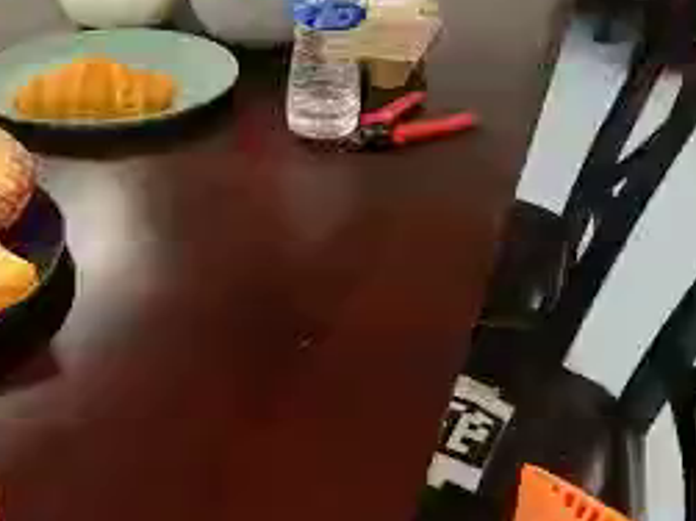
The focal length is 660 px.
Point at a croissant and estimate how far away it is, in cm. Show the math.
Position in the image: (95, 87)
Edge pixels: (20, 90), (176, 90)
Span in pixels = 176 - 20 = 156 px
Physical span: about 13.3 cm
Depth = focal length * physical span / span in pixels = 660 * 13.3 / 156 = 56.3 cm
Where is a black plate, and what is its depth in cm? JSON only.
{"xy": [40, 234], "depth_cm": 43.9}
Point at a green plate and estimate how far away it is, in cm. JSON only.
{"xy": [201, 65], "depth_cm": 68.0}
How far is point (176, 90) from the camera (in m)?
0.642
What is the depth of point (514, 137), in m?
0.569
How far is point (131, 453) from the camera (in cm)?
30.8
